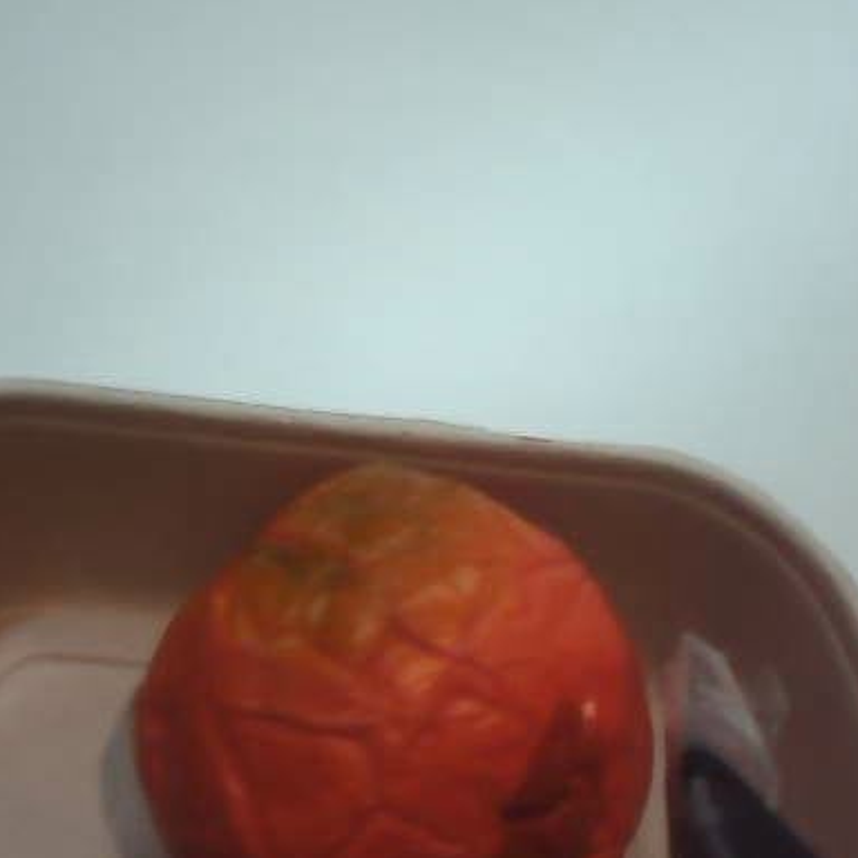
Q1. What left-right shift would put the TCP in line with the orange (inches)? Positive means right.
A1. 0.3

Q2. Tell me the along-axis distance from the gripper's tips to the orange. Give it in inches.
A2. 1.0

